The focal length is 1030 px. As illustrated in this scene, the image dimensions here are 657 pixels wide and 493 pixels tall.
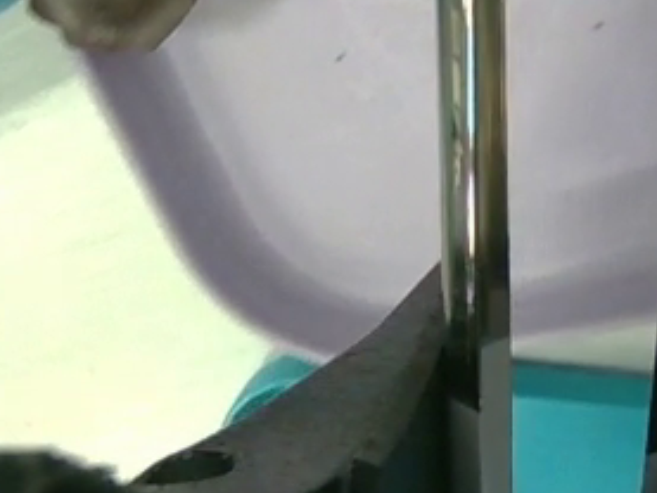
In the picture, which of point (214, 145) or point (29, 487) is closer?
point (29, 487)

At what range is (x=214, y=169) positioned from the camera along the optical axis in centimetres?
19.7

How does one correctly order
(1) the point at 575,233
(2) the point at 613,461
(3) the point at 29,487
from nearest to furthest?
(3) the point at 29,487 → (1) the point at 575,233 → (2) the point at 613,461

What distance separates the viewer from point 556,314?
0.184 m

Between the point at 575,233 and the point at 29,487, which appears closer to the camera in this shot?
the point at 29,487

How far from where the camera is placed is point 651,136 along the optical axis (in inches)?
6.42

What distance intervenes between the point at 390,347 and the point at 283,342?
9.3cm

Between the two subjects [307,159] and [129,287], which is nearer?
[307,159]

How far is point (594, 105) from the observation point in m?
0.164

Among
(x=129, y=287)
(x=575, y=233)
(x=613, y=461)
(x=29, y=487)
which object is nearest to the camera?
(x=29, y=487)

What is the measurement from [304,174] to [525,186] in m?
0.040

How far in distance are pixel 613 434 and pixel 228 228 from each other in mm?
83

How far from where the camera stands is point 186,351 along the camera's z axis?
0.226 metres

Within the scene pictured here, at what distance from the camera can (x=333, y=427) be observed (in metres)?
0.087

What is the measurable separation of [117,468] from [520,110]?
132 millimetres

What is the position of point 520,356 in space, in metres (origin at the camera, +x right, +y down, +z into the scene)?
(0.037, 0.021, 0.198)

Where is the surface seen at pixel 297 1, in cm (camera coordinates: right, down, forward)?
(-0.5, -4.1, 17.4)

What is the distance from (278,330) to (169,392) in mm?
44

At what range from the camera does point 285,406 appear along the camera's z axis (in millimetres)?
95

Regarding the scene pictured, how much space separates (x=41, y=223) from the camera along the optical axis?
0.221 m

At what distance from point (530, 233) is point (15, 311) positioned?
0.113m

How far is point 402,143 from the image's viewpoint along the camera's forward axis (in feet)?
0.593

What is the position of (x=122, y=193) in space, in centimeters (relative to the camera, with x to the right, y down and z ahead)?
(-3.7, -1.1, 21.0)
